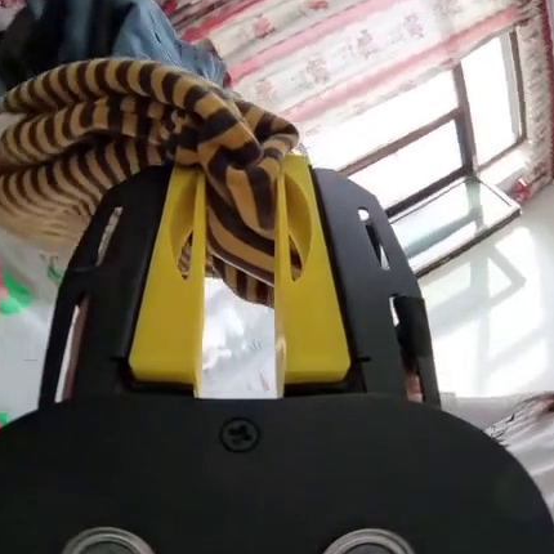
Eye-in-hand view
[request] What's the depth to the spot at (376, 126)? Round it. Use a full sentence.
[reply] Measured from the camera, the spot at (376, 126) is 7 ft away.
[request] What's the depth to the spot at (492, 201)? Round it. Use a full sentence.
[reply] Measured from the camera, the spot at (492, 201) is 8 ft away.
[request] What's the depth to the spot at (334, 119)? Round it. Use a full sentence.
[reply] Measured from the camera, the spot at (334, 119) is 6 ft away.
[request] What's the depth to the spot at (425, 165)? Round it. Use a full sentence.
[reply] Measured from the camera, the spot at (425, 165) is 8 ft away.
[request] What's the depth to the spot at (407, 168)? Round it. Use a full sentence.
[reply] Measured from the camera, the spot at (407, 168) is 8 ft away.
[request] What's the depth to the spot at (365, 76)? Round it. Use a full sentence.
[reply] Measured from the camera, the spot at (365, 76) is 5 ft away.
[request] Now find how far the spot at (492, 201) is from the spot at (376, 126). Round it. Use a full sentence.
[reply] Measured in 3D, the distance from the spot at (376, 126) to the spot at (492, 201) is 4 ft.
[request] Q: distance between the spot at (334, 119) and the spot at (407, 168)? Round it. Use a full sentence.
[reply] Between the spot at (334, 119) and the spot at (407, 168), the distance is 3 ft.
